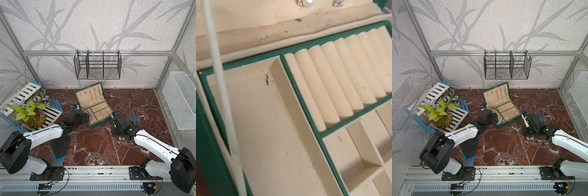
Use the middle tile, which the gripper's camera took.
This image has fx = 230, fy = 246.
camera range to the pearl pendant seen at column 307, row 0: 0.195 m
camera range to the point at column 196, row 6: 0.134 m
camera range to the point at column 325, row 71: 0.200 m
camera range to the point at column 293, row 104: 0.175 m
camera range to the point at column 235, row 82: 0.163 m
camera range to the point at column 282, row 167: 0.165 m
